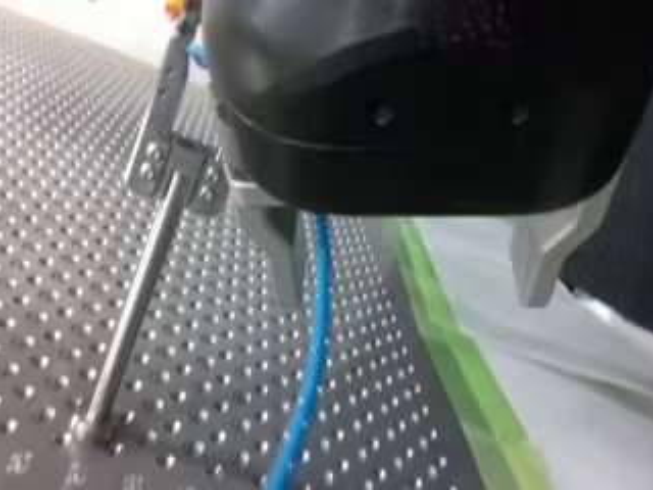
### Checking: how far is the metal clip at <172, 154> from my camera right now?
20.6 cm

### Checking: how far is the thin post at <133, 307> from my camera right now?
23.0 cm

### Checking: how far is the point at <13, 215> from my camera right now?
36.9 cm

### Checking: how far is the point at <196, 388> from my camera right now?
30.0 cm

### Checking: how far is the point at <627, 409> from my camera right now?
49.3 cm

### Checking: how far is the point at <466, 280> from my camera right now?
60.4 cm

